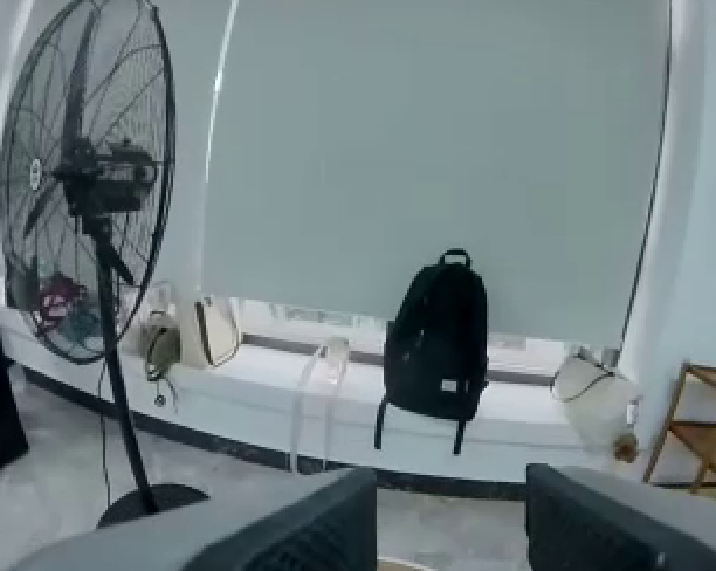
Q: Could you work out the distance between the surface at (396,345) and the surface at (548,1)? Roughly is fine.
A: 140cm
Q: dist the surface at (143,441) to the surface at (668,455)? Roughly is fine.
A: 216cm
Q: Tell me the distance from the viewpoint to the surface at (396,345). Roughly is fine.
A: 118cm
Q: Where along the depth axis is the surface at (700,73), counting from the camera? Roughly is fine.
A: 73cm
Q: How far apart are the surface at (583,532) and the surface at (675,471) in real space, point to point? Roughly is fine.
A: 154cm
